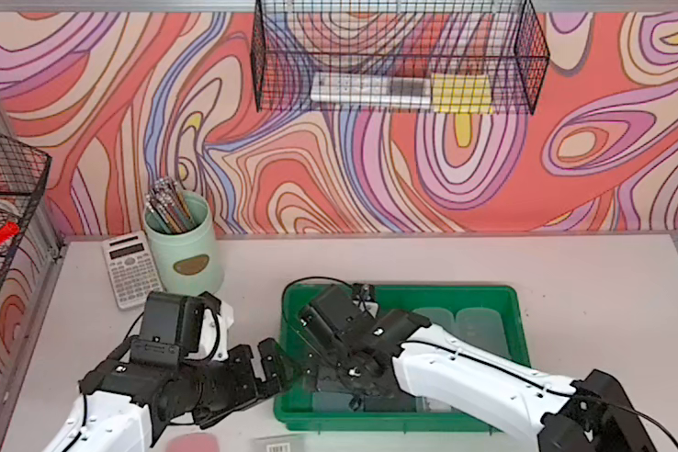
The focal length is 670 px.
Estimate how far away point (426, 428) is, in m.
0.972
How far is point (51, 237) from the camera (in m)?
1.237
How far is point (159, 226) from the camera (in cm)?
106.1
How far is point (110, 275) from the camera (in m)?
1.163
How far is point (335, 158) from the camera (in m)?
1.150
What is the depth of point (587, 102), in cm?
107.0
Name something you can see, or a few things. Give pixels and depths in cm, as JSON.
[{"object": "pencils in cup", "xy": [167, 201], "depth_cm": 104.1}, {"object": "clear box in back basket", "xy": [393, 90], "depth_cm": 83.7}, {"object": "yellow box in back basket", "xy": [474, 94], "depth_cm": 93.8}]
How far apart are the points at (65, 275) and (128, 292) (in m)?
0.155
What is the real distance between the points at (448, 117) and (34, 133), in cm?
67.8
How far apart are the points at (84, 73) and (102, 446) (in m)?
0.695
